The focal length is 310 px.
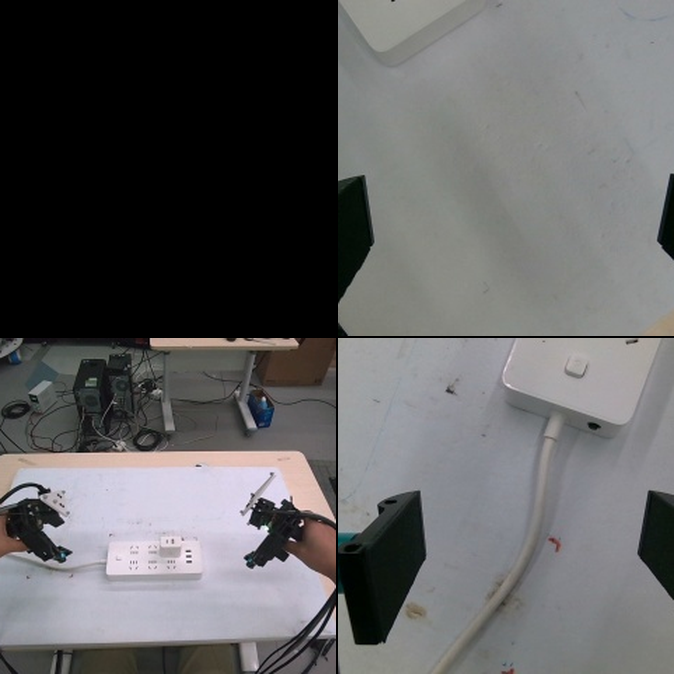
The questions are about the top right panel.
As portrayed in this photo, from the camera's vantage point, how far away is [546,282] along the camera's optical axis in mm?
229

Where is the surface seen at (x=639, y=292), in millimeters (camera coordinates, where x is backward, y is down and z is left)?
(-241, 95, -102)

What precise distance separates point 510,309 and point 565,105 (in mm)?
156

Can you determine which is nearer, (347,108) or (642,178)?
(347,108)

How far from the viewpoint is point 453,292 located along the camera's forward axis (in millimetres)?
217

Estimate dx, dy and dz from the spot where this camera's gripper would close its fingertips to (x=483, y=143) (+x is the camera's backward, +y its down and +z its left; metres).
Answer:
(-0.106, -0.024, 0.017)

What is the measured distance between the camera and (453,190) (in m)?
0.216

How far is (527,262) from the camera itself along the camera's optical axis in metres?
0.226

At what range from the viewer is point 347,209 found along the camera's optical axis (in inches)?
3.16

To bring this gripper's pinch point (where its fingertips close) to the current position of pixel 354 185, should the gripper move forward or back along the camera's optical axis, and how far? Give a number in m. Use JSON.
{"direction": "back", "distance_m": 0.028}

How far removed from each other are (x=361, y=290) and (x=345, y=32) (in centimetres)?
18.0

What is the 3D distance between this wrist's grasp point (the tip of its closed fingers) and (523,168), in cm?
11.2

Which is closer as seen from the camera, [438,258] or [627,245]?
[438,258]

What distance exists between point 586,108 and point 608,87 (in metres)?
0.024

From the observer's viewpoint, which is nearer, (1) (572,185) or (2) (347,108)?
(2) (347,108)

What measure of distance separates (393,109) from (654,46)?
0.657 feet

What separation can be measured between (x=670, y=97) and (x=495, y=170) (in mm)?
146

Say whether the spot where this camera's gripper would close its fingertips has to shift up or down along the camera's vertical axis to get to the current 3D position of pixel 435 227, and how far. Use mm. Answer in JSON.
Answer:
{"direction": "down", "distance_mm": 36}

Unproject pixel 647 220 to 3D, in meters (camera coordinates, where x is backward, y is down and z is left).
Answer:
(-0.241, 0.040, -0.108)

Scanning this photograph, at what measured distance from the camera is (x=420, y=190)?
21.2cm

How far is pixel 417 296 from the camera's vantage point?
8.38 inches

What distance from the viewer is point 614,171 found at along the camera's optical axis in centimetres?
23.6

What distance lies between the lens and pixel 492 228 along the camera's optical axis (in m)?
0.221

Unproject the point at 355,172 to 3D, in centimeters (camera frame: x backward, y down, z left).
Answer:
(-20.4, 0.3, 10.5)

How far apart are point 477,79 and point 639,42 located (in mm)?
126
